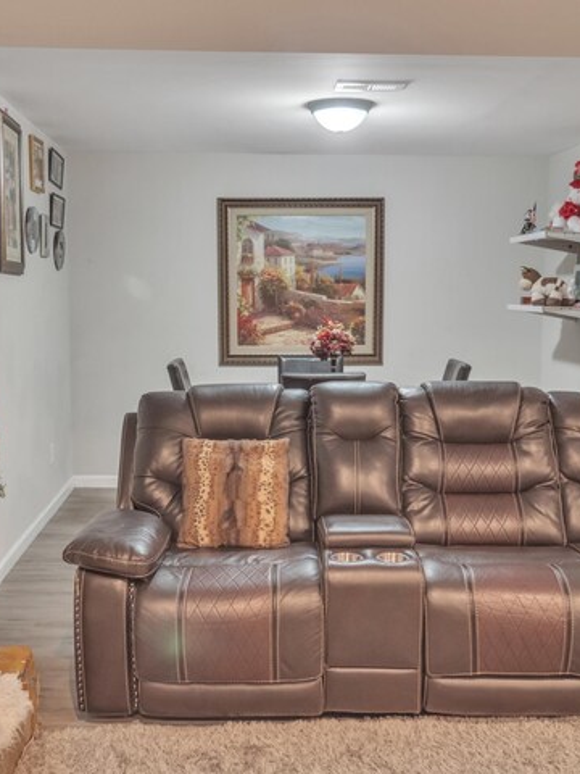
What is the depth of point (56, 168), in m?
5.53
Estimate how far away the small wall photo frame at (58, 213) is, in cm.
560.5
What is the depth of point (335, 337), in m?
5.04
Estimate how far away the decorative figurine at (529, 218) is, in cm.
541.0
